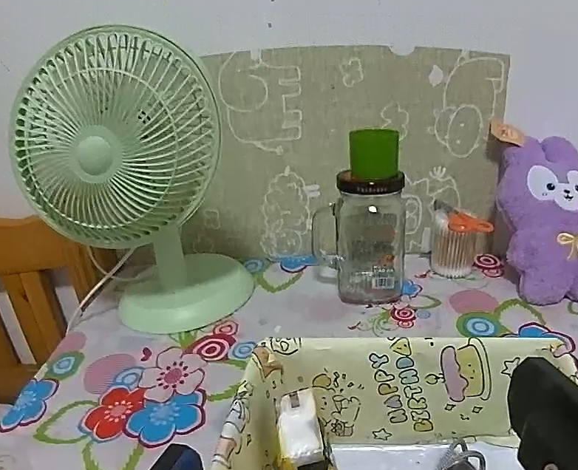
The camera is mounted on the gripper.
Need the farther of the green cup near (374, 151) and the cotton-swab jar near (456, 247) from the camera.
cotton-swab jar
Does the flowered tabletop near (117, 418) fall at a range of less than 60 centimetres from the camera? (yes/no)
yes
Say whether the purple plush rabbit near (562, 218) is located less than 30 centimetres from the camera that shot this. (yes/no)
no
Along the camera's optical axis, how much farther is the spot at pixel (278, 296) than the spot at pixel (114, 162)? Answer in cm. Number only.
15.9
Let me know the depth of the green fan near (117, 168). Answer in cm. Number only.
37.7
